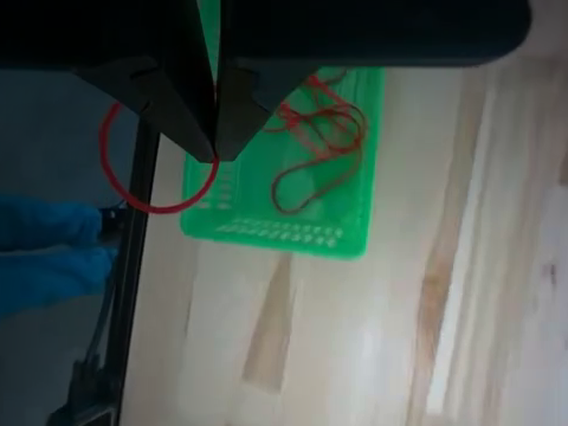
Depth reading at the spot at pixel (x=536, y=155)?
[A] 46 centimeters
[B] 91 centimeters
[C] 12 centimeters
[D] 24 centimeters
[D]
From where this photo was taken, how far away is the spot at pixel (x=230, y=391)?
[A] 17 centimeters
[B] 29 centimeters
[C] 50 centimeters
[B]
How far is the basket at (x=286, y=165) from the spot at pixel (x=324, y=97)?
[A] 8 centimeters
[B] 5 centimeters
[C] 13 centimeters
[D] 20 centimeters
[B]
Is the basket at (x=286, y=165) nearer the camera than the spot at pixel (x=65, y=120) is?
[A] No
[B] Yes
[B]
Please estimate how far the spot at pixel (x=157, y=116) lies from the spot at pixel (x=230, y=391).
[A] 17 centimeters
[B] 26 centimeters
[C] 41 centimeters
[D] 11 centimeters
[B]
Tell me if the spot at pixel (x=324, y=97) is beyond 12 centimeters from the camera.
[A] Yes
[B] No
[A]
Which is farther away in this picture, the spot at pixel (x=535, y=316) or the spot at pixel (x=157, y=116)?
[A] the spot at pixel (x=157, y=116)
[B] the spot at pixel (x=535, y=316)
[B]
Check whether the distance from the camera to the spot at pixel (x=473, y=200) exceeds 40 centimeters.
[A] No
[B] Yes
[A]
